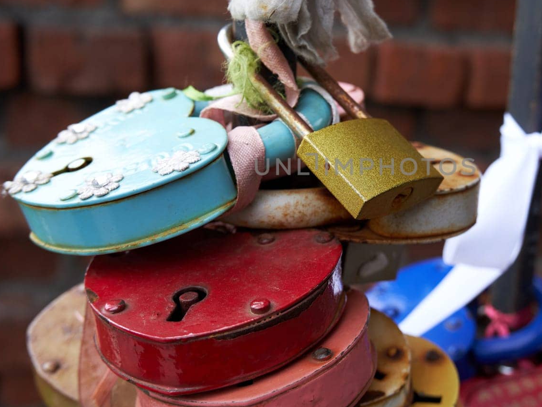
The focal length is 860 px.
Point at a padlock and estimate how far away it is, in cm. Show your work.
Location: (138, 173)
Edge pixels: (23, 210), (328, 113)
Size in pixels = sqrt((328 - 23)^2 + (210 - 113)^2) = 320 px
Actual size ≈ 10.4 cm
Distance from the camera = focal length * actual size / size in pixels = 860 * 10.4 / 320 = 27.9 cm
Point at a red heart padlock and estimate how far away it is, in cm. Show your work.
Location: (215, 307)
Edge pixels: (98, 328), (340, 281)
Size in pixels = sqrt((340 - 98)^2 + (328 - 281)^2) = 247 px
Actual size ≈ 7.6 cm
Distance from the camera = focal length * actual size / size in pixels = 860 * 7.6 / 247 = 26.5 cm
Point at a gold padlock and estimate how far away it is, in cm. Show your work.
Location: (357, 155)
Edge pixels: (254, 75), (420, 201)
Size in pixels = sqrt((420 - 254)^2 + (201 - 75)^2) = 208 px
Actual size ≈ 6.8 cm
Distance from the camera = focal length * actual size / size in pixels = 860 * 6.8 / 208 = 28.1 cm
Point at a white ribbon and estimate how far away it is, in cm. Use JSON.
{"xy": [519, 168], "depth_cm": 39.5}
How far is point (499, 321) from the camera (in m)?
0.44
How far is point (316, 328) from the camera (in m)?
0.28
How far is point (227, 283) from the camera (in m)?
0.27
